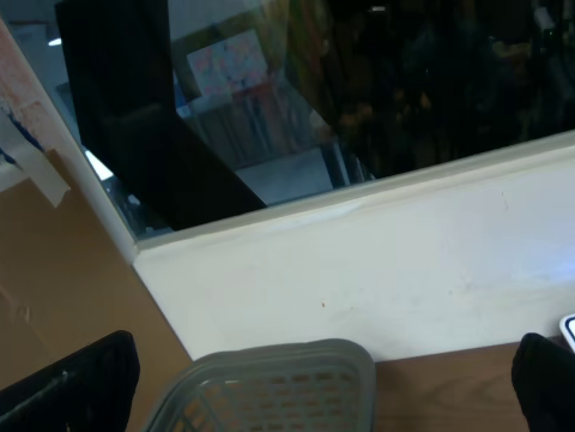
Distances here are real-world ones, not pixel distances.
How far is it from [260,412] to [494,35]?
25.36 inches

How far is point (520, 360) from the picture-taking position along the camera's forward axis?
8.8 cm

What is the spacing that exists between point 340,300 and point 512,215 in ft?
1.12

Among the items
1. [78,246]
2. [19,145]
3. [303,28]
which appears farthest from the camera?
[78,246]

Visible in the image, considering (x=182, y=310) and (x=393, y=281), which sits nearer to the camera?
(x=393, y=281)

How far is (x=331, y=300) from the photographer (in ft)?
2.46

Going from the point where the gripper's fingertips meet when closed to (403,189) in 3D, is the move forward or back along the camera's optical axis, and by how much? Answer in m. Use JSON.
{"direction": "forward", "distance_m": 0.536}

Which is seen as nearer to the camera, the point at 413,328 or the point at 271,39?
the point at 271,39

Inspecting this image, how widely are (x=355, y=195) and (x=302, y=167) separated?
0.344ft

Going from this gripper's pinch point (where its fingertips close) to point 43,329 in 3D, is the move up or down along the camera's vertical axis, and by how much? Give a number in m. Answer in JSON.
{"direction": "down", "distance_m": 0.136}

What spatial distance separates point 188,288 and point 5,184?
1.155 ft

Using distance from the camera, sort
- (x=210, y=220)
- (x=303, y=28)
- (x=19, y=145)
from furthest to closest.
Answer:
(x=210, y=220), (x=19, y=145), (x=303, y=28)

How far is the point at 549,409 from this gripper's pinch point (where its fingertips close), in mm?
52

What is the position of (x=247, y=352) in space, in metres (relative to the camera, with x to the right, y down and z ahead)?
(-0.056, 0.193, 0.557)

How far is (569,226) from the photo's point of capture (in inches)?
23.14

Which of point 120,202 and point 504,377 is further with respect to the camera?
point 120,202

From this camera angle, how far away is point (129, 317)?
777mm

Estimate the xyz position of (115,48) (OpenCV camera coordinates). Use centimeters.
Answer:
(-27.9, -27.3, 66.0)

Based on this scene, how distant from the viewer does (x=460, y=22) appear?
53.7cm

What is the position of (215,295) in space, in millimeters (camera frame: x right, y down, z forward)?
(-144, 161, 803)

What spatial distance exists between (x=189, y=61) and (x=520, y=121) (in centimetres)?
53.7

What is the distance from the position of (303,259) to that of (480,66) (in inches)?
17.01

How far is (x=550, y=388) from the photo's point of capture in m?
0.08

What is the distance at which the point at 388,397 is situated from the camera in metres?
0.72

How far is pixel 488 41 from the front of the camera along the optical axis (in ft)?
1.77

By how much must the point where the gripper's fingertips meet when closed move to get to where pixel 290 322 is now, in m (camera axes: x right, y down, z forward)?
(0.000, 0.182, 0.699)

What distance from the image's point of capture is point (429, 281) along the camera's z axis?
0.69 metres
